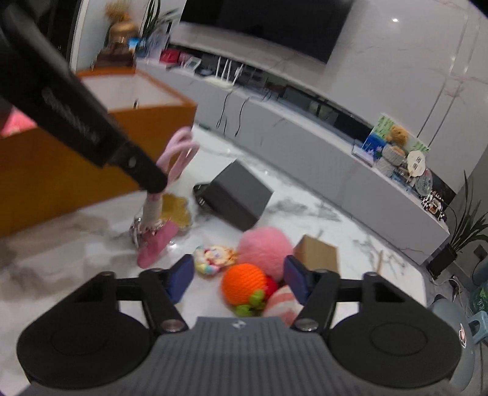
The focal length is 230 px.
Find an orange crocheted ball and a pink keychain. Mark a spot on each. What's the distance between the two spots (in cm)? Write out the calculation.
Orange crocheted ball: pixel (241, 279), depth ≈ 19.6 cm
Pink keychain: pixel (151, 235), depth ≈ 20.0 cm
Difference in the image plane ≈ 9.1 cm
Depth difference = 20.0 - 19.6 = 0.4 cm
Total distance = √(difference in the image plane² + depth difference²) = √(9.1² + 0.4²) = 9.1 cm
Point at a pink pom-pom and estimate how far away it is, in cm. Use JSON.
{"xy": [265, 248], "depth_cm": 21.8}
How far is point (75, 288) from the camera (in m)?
0.16
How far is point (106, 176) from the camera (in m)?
0.23
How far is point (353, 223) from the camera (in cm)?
39.9
